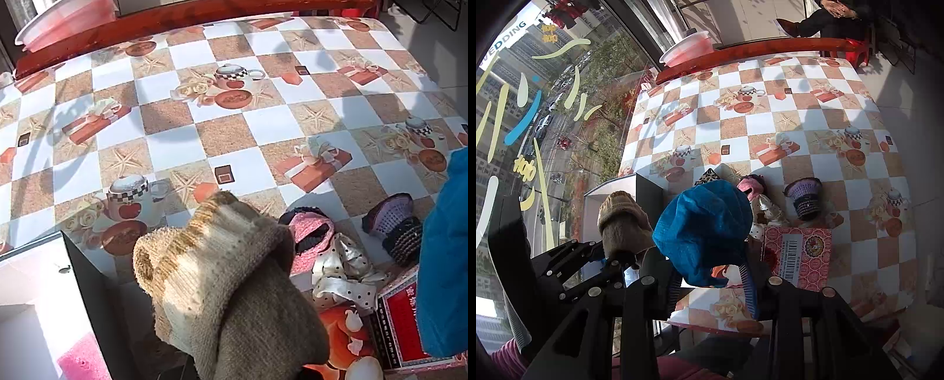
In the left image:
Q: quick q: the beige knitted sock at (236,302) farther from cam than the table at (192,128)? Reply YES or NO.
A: NO.
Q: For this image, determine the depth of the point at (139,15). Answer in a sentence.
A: Its depth is about 0.805 meters.
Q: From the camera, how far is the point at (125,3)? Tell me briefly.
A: 1.522 meters.
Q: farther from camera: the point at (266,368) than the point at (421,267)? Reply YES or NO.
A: NO.
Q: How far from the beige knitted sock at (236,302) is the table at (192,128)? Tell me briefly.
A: Roughly 0.374 meters in a straight line.
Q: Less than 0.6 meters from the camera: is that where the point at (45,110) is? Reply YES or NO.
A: YES.
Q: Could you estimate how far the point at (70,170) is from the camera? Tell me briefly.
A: Roughly 0.398 meters from the viewpoint.
